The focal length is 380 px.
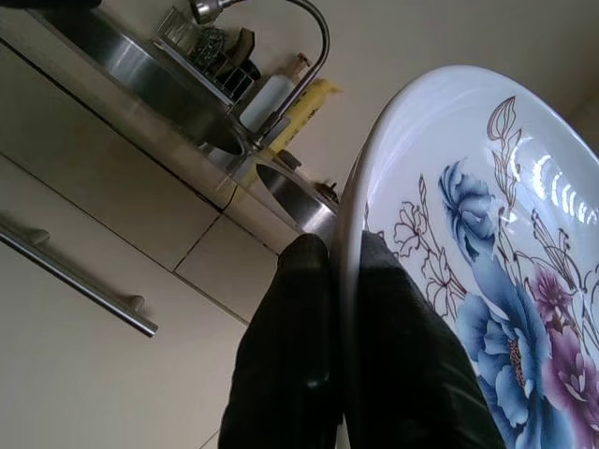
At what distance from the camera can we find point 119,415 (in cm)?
34.9

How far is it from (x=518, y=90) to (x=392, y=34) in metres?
0.764

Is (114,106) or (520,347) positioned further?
(114,106)

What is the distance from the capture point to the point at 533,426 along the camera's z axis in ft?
0.400

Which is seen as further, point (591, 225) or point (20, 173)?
point (20, 173)

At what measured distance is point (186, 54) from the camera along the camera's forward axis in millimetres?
757

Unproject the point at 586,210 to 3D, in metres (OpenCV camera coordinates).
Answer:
(0.137, -0.004, 0.178)

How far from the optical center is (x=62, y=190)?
285 millimetres

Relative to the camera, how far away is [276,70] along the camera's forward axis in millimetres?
820

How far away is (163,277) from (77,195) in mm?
91

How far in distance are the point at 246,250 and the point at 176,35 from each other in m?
0.620

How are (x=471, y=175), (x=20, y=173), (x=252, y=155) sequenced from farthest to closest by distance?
(x=252, y=155) → (x=20, y=173) → (x=471, y=175)

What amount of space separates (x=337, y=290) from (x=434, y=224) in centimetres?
7.6

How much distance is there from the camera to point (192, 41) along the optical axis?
2.465ft

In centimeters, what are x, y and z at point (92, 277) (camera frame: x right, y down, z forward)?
(-16.9, 4.7, 30.9)

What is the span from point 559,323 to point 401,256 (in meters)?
0.091

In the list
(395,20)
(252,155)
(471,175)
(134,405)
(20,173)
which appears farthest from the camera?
(395,20)

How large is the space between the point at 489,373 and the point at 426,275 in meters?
0.038

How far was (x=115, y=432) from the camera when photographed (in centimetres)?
35.5

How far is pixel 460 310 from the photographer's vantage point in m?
0.128

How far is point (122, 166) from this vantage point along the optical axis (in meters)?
0.282

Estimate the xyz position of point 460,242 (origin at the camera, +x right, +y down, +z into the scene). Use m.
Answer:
(0.060, 0.009, 0.140)

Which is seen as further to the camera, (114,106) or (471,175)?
(114,106)
